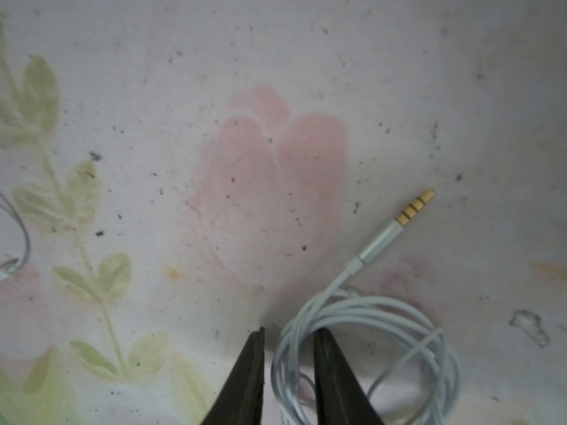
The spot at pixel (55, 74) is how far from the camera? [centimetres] 8 cm
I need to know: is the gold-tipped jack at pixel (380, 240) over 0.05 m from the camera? Yes
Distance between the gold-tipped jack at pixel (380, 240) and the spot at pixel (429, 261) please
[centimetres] 2 cm
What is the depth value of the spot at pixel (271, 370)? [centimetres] 10 cm
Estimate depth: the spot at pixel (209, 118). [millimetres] 78 mm
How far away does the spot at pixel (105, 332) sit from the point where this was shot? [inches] 4 in
